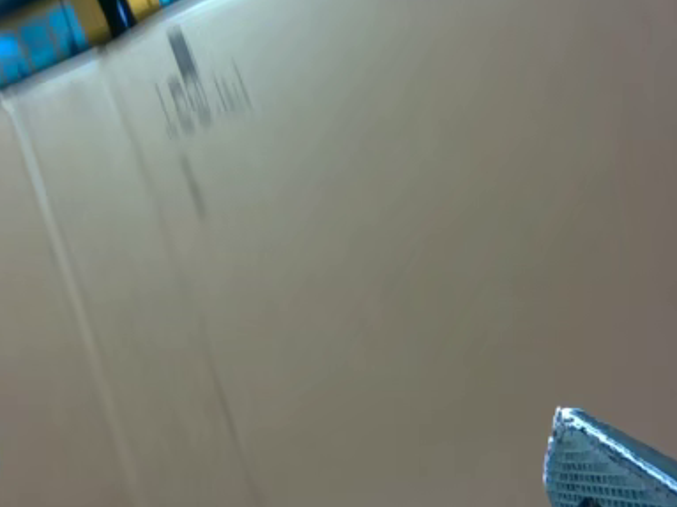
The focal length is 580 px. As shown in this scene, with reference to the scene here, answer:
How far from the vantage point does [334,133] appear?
67.1 cm

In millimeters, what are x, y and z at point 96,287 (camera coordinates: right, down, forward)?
(-301, 42, 683)

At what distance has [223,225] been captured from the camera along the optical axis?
26.60 inches

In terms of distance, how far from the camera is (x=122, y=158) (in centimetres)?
68.6

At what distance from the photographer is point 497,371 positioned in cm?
65.2

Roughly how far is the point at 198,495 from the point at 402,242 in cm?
37.8

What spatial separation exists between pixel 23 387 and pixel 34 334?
68 millimetres

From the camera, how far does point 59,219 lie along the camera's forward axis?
68.8 centimetres

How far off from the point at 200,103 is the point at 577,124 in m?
0.43

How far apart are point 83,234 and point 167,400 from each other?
230mm

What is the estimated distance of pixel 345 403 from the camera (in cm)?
66.0

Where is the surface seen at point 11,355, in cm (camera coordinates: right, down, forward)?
(-41.6, 13.1, 68.7)

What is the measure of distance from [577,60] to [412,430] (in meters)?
0.45

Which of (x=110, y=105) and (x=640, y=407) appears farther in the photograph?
(x=110, y=105)

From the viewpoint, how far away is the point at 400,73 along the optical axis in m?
0.67

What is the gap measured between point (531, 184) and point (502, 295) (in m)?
0.13

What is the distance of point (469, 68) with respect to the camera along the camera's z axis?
2.188 ft

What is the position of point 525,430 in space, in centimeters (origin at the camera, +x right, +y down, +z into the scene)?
(19.7, 18.8, 64.9)

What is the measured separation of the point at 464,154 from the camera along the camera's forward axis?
66.3cm
